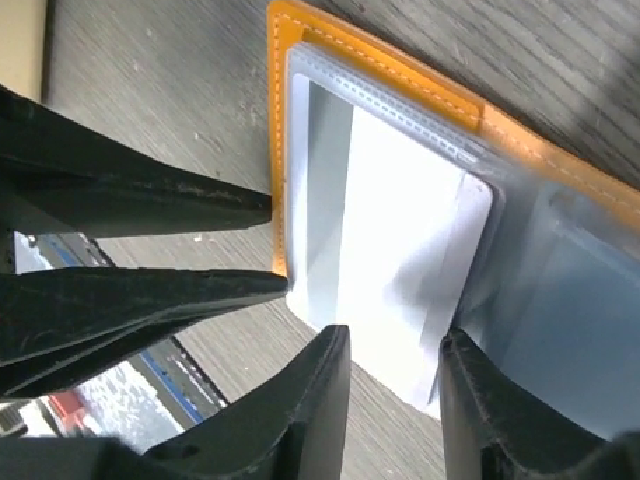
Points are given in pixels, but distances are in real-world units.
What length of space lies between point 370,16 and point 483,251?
5.5cm

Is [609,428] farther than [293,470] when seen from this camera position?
Yes

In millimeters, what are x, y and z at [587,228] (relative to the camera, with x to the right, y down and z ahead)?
(47, -2, 102)

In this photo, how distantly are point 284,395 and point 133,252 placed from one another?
9.93 inches

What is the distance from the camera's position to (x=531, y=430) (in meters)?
0.078

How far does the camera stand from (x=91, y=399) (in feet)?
2.301

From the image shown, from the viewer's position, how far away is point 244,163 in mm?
200

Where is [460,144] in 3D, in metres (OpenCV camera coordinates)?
(0.027, -0.018, 0.116)

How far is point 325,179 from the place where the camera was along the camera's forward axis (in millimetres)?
146

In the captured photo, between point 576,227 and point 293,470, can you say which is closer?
point 293,470

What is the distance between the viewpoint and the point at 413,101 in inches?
4.83

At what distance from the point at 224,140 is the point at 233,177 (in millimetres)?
14

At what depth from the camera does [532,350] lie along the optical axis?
0.122m

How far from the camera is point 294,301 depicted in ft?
0.632

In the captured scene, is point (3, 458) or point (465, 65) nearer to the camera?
point (3, 458)

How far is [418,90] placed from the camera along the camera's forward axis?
0.399ft

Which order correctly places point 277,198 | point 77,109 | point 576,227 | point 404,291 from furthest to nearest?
point 77,109 > point 277,198 > point 404,291 > point 576,227

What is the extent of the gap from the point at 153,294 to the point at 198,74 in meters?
0.076

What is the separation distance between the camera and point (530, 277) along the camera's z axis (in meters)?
0.115

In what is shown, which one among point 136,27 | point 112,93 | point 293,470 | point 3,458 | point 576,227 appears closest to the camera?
point 3,458

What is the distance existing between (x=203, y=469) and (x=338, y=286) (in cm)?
10.1

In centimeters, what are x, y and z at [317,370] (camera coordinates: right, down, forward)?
(0.0, 2.4, 11.0)

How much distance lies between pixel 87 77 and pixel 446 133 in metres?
0.192
